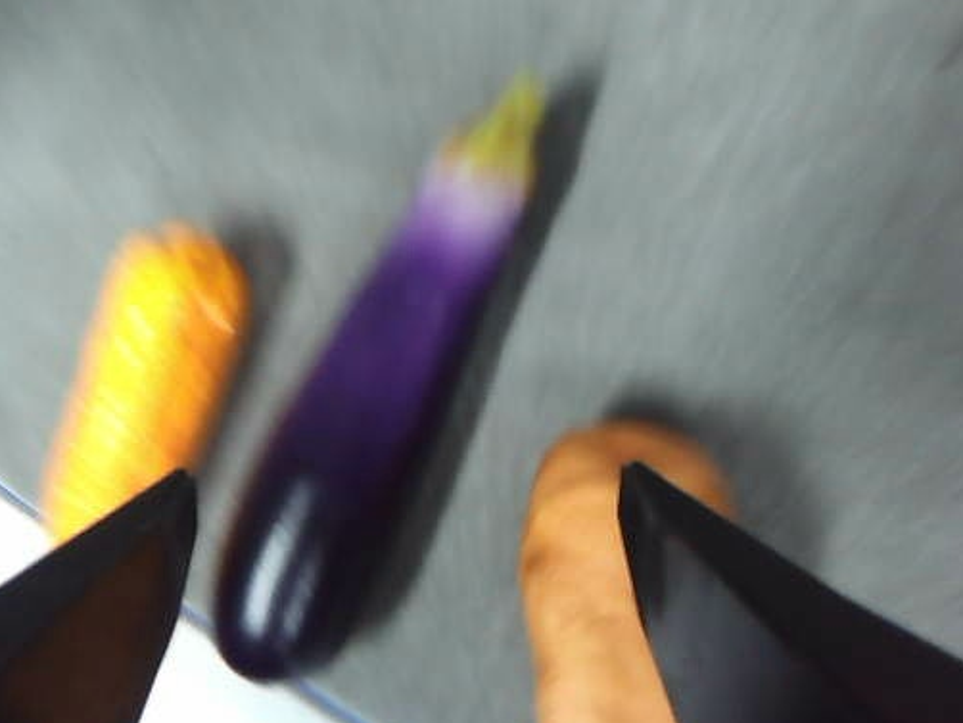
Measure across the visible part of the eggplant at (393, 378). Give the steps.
Physical size ≈ 4.1 cm
Endpoints: (322, 348), (446, 401)
Size in pixels = √((446 − 322)² + (401 − 348)²) = 135 px
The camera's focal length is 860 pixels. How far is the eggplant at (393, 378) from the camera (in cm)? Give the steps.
Depth = focal length × physical size / size in pixels = 860 × 4.1 / 135 = 26.1 cm
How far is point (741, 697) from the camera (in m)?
0.09
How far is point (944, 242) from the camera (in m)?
0.23
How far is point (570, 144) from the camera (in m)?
0.27
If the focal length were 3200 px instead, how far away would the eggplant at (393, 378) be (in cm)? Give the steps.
Depth = focal length × physical size / size in pixels = 3200 × 4.1 / 135 = 97.2 cm
